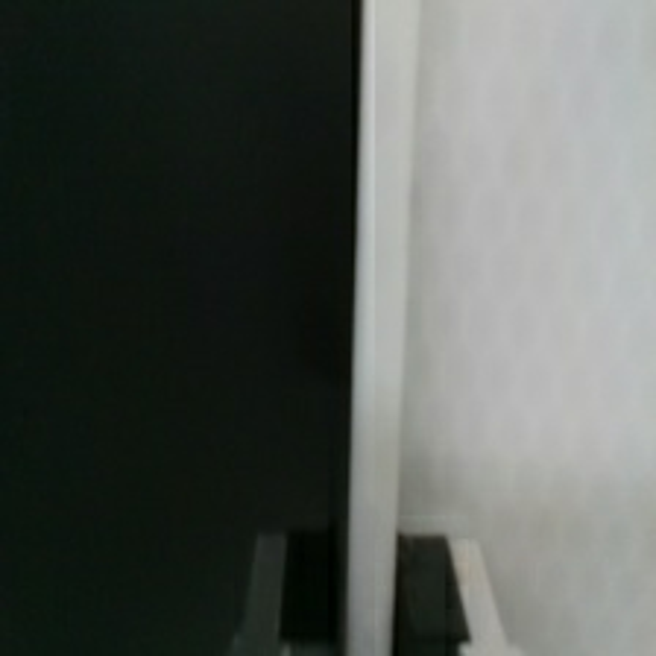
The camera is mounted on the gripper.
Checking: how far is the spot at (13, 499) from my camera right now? 117 mm
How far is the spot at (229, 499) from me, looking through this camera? 111 mm
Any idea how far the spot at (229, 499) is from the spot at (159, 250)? 37 mm
